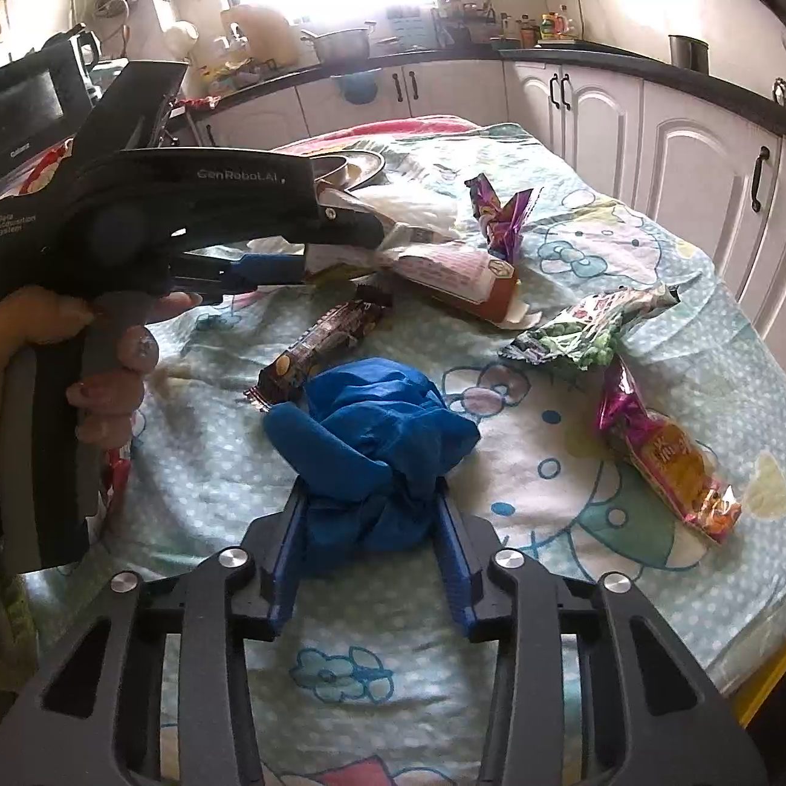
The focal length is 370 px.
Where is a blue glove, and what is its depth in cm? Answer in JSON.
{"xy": [375, 443], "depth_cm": 10.6}
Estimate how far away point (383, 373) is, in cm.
12.4
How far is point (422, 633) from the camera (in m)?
0.09
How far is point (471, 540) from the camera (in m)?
0.09
